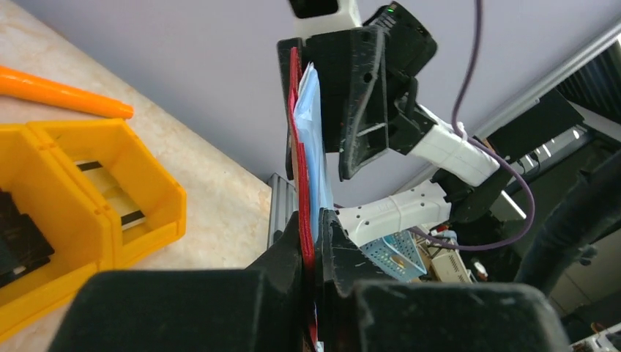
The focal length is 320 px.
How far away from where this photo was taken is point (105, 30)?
0.638 meters

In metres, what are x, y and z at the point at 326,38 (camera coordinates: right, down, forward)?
(0.009, -0.112, 0.258)

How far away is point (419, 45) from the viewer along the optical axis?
0.318 m

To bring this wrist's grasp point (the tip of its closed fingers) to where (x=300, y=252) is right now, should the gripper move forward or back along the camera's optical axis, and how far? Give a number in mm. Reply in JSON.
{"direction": "back", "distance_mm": 54}

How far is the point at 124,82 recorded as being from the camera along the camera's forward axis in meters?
0.629

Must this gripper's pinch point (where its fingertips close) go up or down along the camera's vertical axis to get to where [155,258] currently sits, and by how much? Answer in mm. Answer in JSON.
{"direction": "down", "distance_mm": 93}

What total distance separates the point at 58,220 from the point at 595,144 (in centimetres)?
510.2

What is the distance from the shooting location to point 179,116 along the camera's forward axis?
74.4 cm

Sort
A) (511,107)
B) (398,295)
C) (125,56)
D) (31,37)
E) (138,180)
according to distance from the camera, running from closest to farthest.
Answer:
(398,295) → (138,180) → (31,37) → (125,56) → (511,107)

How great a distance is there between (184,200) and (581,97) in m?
5.269

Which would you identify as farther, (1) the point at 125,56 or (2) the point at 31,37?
(1) the point at 125,56

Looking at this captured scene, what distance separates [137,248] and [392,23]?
0.376m

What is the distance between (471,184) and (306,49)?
0.369 meters

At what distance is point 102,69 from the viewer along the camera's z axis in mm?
604

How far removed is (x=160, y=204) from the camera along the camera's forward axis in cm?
44.1

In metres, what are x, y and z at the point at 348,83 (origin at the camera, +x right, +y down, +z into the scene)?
(0.027, -0.076, 0.262)

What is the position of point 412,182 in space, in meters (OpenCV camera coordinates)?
(0.271, 0.017, 0.885)

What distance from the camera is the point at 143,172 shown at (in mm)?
436

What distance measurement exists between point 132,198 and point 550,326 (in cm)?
50.9

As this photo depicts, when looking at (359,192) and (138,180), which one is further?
(359,192)

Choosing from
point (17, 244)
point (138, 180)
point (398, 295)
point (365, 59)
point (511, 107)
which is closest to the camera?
point (398, 295)

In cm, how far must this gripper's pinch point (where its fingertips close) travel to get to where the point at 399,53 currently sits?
23.7

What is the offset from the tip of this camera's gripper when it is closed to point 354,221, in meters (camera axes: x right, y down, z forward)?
(0.064, 0.057, 0.383)

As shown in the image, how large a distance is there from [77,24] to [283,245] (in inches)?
30.67

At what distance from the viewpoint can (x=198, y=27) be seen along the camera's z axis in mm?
649

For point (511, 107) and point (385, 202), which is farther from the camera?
point (511, 107)

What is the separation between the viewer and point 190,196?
0.555m
